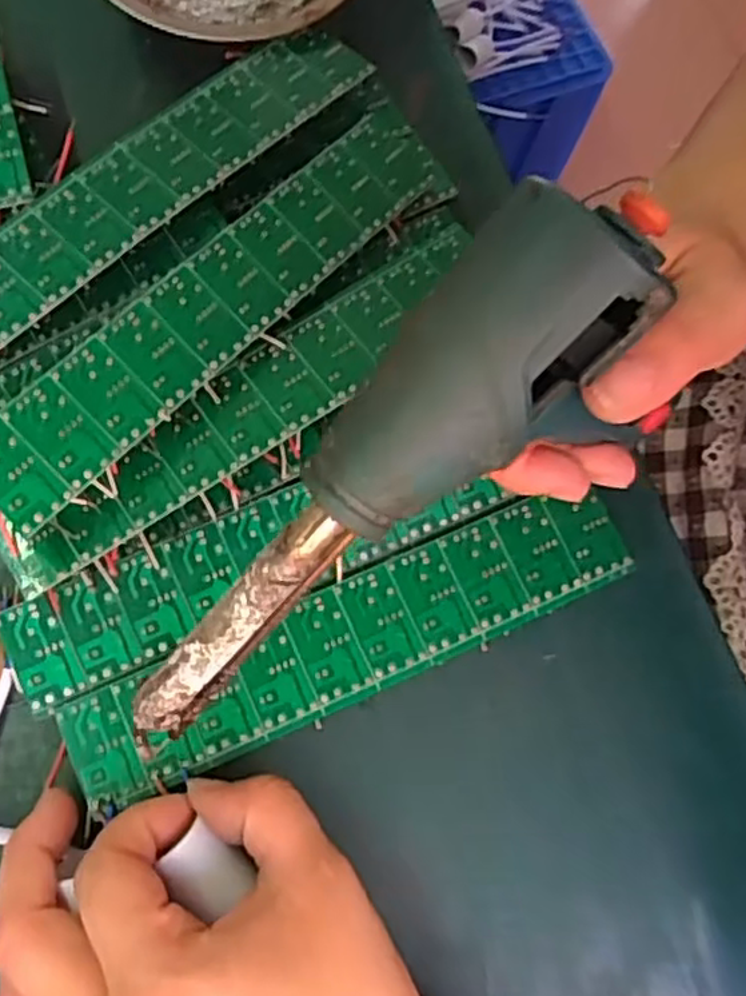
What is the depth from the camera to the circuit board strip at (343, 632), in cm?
28.5
